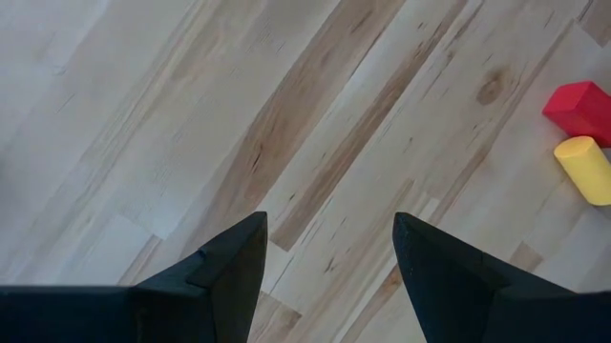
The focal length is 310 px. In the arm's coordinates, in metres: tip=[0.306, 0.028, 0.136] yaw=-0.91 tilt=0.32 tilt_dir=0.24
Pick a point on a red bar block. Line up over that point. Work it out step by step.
Red bar block: pixel (578, 108)
Going straight down, the gripper lands at: (295, 187)
Gap right in the picture ≈ 0.237 m
Gap up in the picture ≈ 0.067 m
Picture right, in the arm's axes = (cos(yaw), sin(yaw)) = (cos(-0.91), sin(-0.91)) = (0.614, -0.790)
Picture up, in the arm's axes = (-sin(yaw), cos(yaw)) = (0.790, 0.614)
Move = gap right × picture right + gap up × picture up = 0.237 × (0.614, -0.790) + 0.067 × (0.790, 0.614) = (0.198, -0.146) m
Target = tip + move = (0.306, 0.028) + (0.198, -0.146) = (0.504, -0.118) m
Distance to move = √(0.198² + (-0.146)²) = 0.246 m
Lined up to begin with (within 0.02 m)? 0.246 ≥ 0.02, so no
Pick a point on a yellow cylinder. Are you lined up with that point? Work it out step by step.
Yellow cylinder: pixel (578, 152)
Going straight down, the gripper lands at: (295, 187)
Gap right in the picture ≈ 0.248 m
Gap up in the picture ≈ 0.029 m
Picture right, in the arm's axes = (cos(yaw), sin(yaw)) = (cos(-0.91), sin(-0.91)) = (0.614, -0.790)
Picture up, in the arm's axes = (-sin(yaw), cos(yaw)) = (0.790, 0.614)
Move = gap right × picture right + gap up × picture up = 0.248 × (0.614, -0.790) + 0.029 × (0.790, 0.614) = (0.175, -0.178) m
Target = tip + move = (0.306, 0.028) + (0.175, -0.178) = (0.481, -0.150) m
Distance to move = √(0.175² + (-0.178)²) = 0.250 m
Lined up (within 0.02 m)? 0.250 ≥ 0.02, so no
